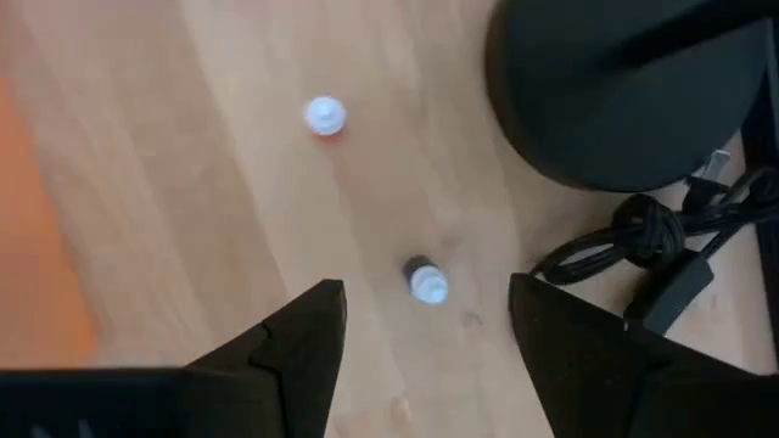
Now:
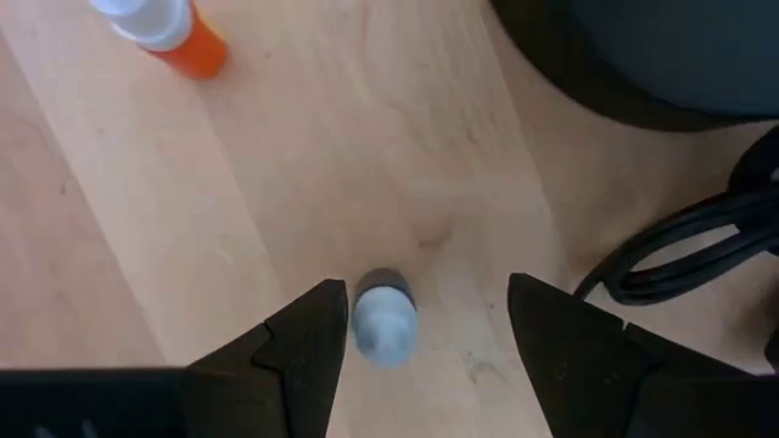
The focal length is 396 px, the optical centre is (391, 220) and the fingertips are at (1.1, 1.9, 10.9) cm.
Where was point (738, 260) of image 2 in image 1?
[611, 261]
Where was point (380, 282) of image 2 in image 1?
[424, 263]
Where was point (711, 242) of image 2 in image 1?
[599, 251]
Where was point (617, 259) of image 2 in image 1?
[551, 258]
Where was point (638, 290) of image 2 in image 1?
[560, 276]
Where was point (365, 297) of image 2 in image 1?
[418, 270]
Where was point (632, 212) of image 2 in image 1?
[560, 232]
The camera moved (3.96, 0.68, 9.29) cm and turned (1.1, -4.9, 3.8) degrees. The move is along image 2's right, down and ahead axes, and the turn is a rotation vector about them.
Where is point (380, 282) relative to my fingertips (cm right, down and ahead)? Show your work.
In image 1: (424, 263)
Lens distortion: small
Corrected for the turn = (424, 263) rotated by (-1.1, 4.9, -3.8) degrees = (462, 268)
Disparity in x = 462 − 380 = 82 px
Pixels from centre = 462 − 391 = 71 px
Depth = (focal length × move right − pixels from centre × move ahead) / disparity = (396 × 3.96 − 71 × 9.29) / 82 = (1568.16 − 659.59) / 82 = 908.57 / 82 = 11.1 cm
Right of the camera = (x − centre x) × depth / focal length = (380 − 391) × 11.1 / 396 = -0.3 cm
Down from the camera = (y − centre y) × depth / focal length = (282 − 220) × 11.1 / 396 = 1.7 cm
From the fingertips = (right, down, depth) − fingertips = (-0.3, 1.7, 11.1) − (1.1, 1.9, 10.9) = (-1.4, -0.2, 0.2) cm
If I closed now, would that point be between the fingertips? yes
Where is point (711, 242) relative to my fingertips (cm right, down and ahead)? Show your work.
In image 1: (599, 251)
Lens distortion: small
Corrected for the turn = (599, 251) rotated by (-1.1, 4.9, -3.8) degrees = (647, 245)
Disparity in x = 647 − 711 = -64 px
Pixels from centre = 647 − 391 = 256 px
Depth = (focal length × move right − pixels from centre × move ahead) / disparity = (396 × 3.96 − 256 × 9.29) / (-64) = (1568.16 − 2378.24) / (-64) = -810.08 / (-64) = 12.7 cm
Right of the camera = (x − centre x) × depth / focal length = (711 − 391) × 12.7 / 396 = 10.3 cm
Down from the camera = (y − centre y) × depth / focal length = (242 − 220) × 12.7 / 396 = 0.7 cm
From the fingertips = (right, down, depth) − fingertips = (10.3, 0.7, 12.7) − (1.1, 1.9, 10.9) = (9.2, -1.2, 1.8) cm
If I closed now, would that point be between the fingertips? no
